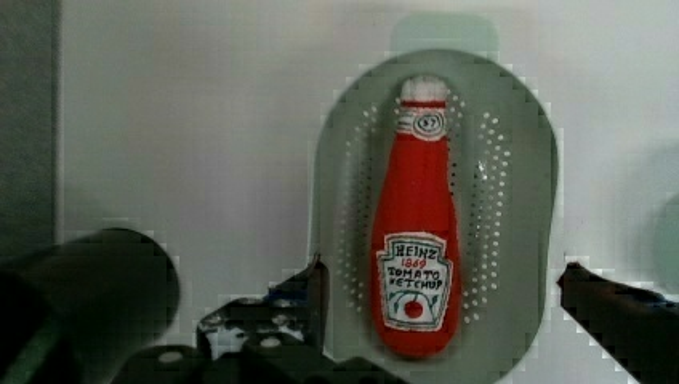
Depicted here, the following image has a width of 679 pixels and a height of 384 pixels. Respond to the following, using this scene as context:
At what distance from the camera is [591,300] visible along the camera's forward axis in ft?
0.493

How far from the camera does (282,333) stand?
0.346ft

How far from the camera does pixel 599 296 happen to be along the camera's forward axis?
14.6 cm

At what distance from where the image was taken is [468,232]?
21.5 centimetres

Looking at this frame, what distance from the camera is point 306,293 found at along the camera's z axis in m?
0.130

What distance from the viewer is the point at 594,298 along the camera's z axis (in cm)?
15.1

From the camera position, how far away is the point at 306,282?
0.450ft

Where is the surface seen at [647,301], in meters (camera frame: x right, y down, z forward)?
(0.078, 0.030, 0.128)

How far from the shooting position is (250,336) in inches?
4.28

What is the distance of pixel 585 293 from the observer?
15.4cm
